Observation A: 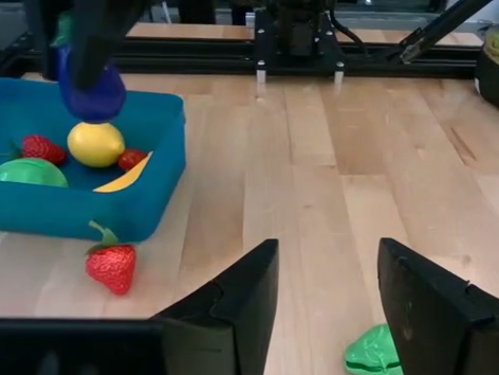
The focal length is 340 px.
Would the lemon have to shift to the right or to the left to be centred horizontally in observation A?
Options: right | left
right
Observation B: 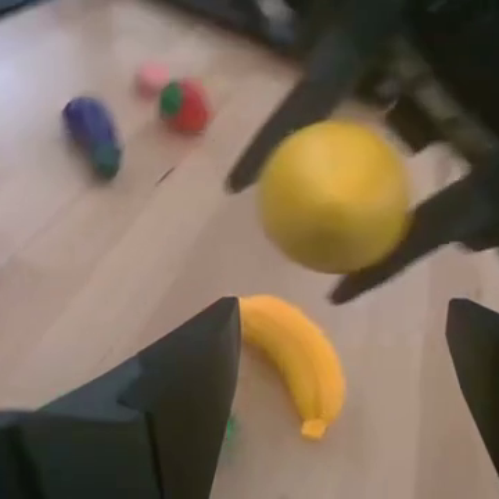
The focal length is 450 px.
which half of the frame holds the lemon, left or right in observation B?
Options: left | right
right
